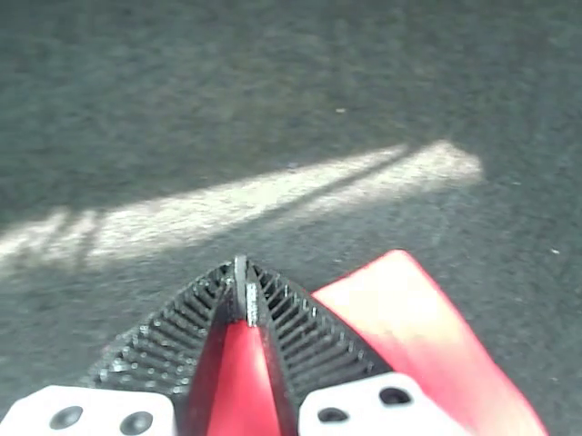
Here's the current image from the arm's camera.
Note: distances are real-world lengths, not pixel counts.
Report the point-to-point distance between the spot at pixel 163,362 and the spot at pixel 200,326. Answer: The real-world distance between the spot at pixel 163,362 and the spot at pixel 200,326 is approximately 0.013 m.
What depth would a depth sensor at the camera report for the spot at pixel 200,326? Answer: From the lens, the spot at pixel 200,326 is about 0.098 m away.
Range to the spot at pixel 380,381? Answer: Along the camera's viewing axis, the spot at pixel 380,381 is 0.080 m out.
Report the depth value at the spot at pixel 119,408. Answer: The scene depth at the spot at pixel 119,408 is 0.072 m.
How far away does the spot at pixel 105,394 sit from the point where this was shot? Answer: From the lens, the spot at pixel 105,394 is about 0.074 m away.
